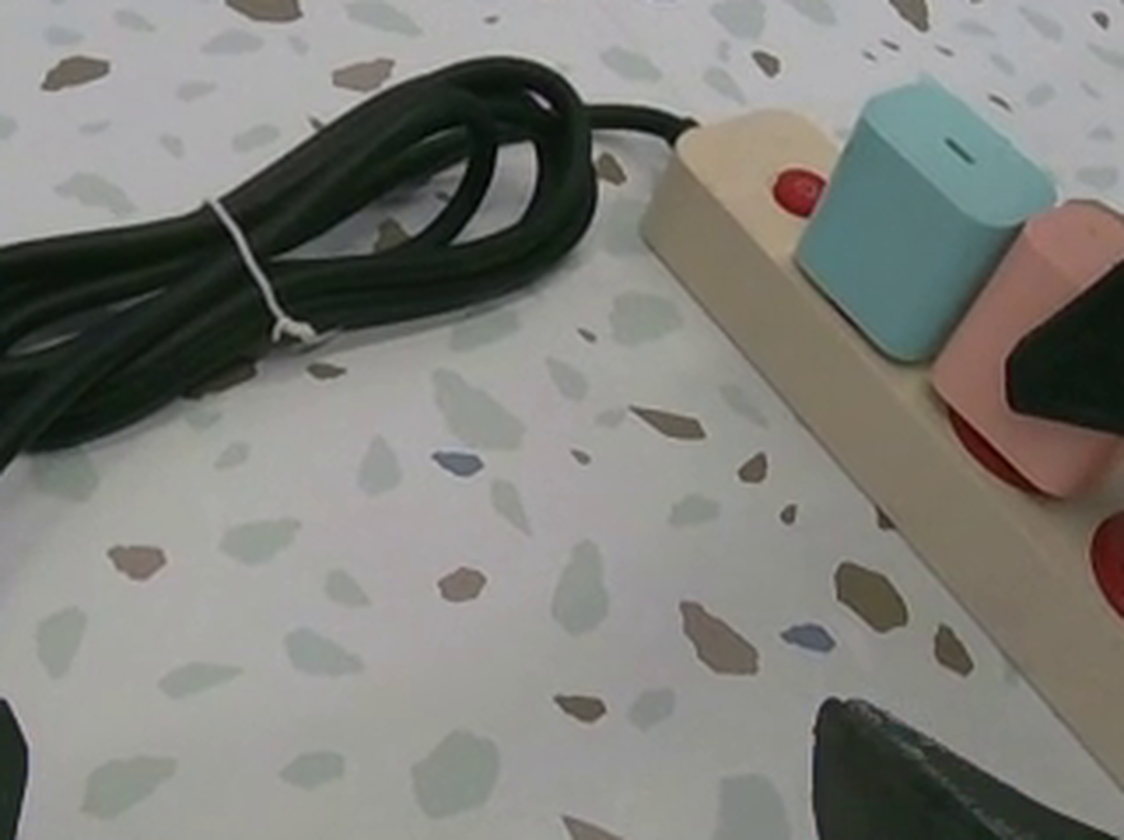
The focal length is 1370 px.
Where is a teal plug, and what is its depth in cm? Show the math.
Pixel: (929, 197)
Edge pixels: (841, 305), (986, 121)
Apparent span = sqrt((986 - 841)**2 + (305 - 121)**2) = 234 px
Actual span ~ 4.9 cm
Distance = focal length * actual span / apparent span = 1370 * 4.9 / 234 = 28.7 cm
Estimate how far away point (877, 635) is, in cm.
29.9
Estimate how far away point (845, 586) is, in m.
0.305
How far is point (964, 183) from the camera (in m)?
0.278
